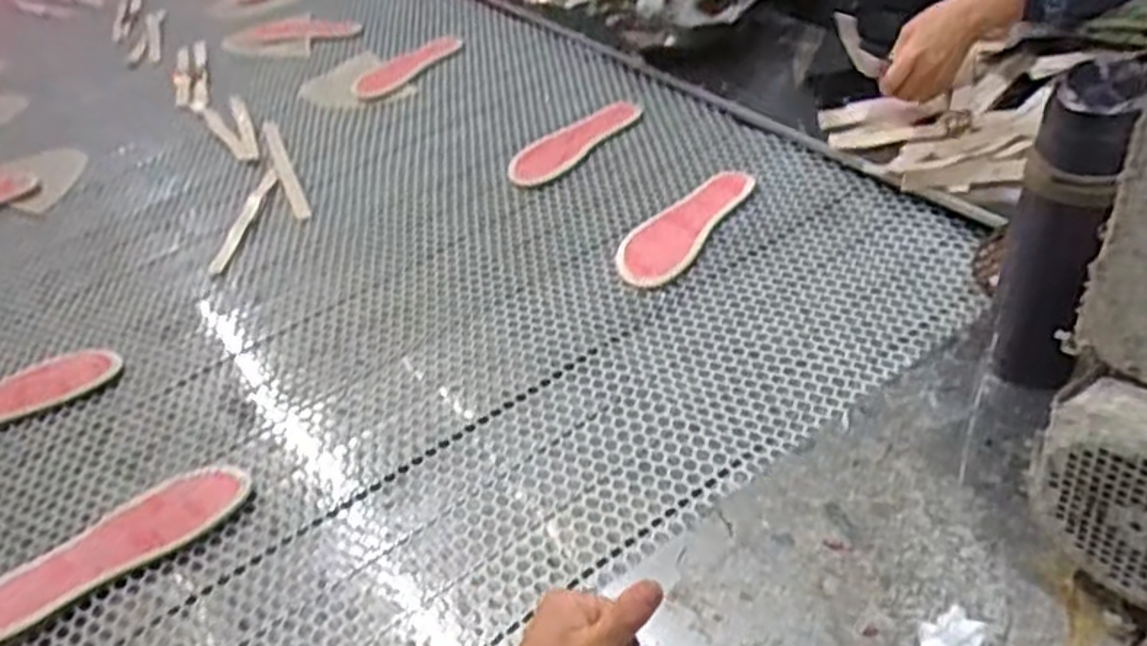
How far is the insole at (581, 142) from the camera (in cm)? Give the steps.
Endpoints: (507, 178), (642, 110)
Actual size ≈ 19.9 cm
Size in the image = √((642 - 507)² + (178 - 110)²) = 151 px
Focal length ≈ 880 px
Depth = focal length · actual size / size in the image = 880 · 19.9 / 151 = 116.0 cm
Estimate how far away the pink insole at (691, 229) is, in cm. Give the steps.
Endpoints: (620, 277), (755, 178)
Actual size ≈ 18.8 cm
Size in the image = √((755 - 620)² + (277 - 178)²) = 167 px
Depth = focal length · actual size / size in the image = 880 · 18.8 / 167 = 99.1 cm
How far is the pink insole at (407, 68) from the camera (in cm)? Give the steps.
Endpoints: (354, 96), (460, 38)
Actual size ≈ 18.8 cm
Size in the image = √((460 - 354)² + (96 - 38)²) = 121 px
Depth = focal length · actual size / size in the image = 880 · 18.8 / 121 = 136.7 cm
